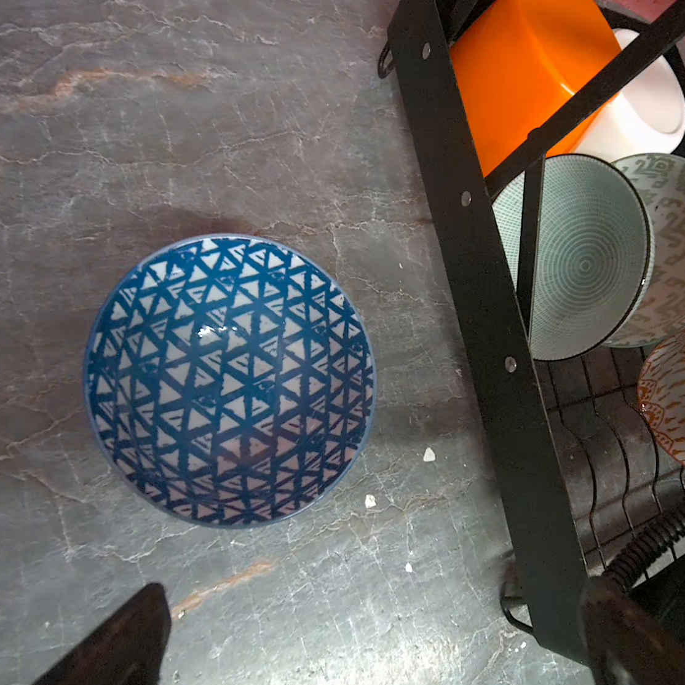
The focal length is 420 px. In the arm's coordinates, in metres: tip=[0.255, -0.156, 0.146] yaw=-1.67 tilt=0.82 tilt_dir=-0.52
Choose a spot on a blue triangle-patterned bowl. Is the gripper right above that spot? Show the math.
Blue triangle-patterned bowl: pixel (229, 367)
Where the gripper would land: (263, 539)
Error right in the picture: about -0.024 m
Error up in the picture: about 0.082 m
Picture right, in the arm's axes = (cos(yaw), sin(yaw)) = (cos(-1.67), sin(-1.67)) = (-0.099, -0.995)
Picture up, in the arm's axes = (-sin(yaw), cos(yaw)) = (0.995, -0.099)
Move = error right * picture right + error up * picture up = -0.024 * (-0.099, -0.995) + 0.082 * (0.995, -0.099) = (0.084, 0.016) m
New position = tip + move = (0.255, -0.156) + (0.084, 0.016) = (0.339, -0.140) m
Length of the move = sqrt(0.084^2 + 0.016^2) = 0.086 m
Lined up (within 0.02 m)? 0.086 >= 0.02, so no
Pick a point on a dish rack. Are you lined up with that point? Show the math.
Dish rack: pixel (586, 475)
Where the gripper would land: (263, 539)
Error right in the picture: about 0.219 m
Error up in the picture: about 0.032 m
Picture right, in the arm's axes = (cos(yaw), sin(yaw)) = (cos(-1.67), sin(-1.67)) = (-0.099, -0.995)
Picture up, in the arm's axes = (-sin(yaw), cos(yaw)) = (0.995, -0.099)
Move = error right * picture right + error up * picture up = 0.219 * (-0.099, -0.995) + 0.032 * (0.995, -0.099) = (0.010, -0.221) m
New position = tip + move = (0.255, -0.156) + (0.010, -0.221) = (0.265, -0.377) m
Length of the move = sqrt(0.010^2 + (-0.221)^2) = 0.221 m
Lined up (within 0.02 m)? 0.221 >= 0.02, so no
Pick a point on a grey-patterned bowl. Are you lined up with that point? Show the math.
Grey-patterned bowl: pixel (684, 198)
Where the gripper would land: (263, 539)
Error right in the picture: about 0.246 m
Error up in the picture: about 0.198 m
Picture right, in the arm's axes = (cos(yaw), sin(yaw)) = (cos(-1.67), sin(-1.67)) = (-0.099, -0.995)
Picture up, in the arm's axes = (-sin(yaw), cos(yaw)) = (0.995, -0.099)
Move = error right * picture right + error up * picture up = 0.246 * (-0.099, -0.995) + 0.198 * (0.995, -0.099) = (0.173, -0.264) m
New position = tip + move = (0.255, -0.156) + (0.173, -0.264) = (0.428, -0.420) m
Length of the move = sqrt(0.173^2 + (-0.264)^2) = 0.316 m
Lined up (within 0.02 m)? 0.316 >= 0.02, so no
